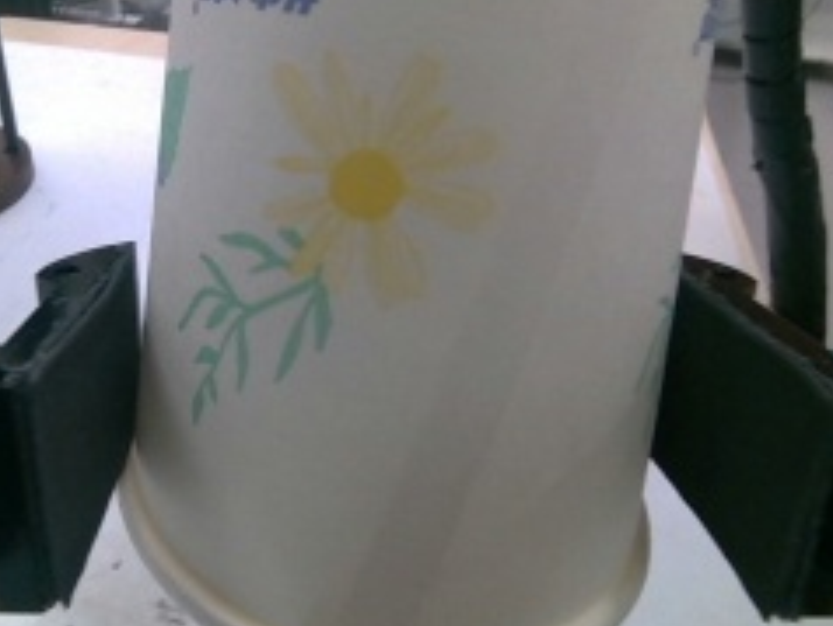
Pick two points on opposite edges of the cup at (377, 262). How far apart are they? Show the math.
Actual size: about 5.6 cm
Endpoints: (152, 240), (674, 293)
Size in pixels = sqrt((674 - 152)^2 + (293 - 240)^2) = 525 px
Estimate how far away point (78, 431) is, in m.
0.082
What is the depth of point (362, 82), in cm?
6.6
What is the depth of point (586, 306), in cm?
7.2
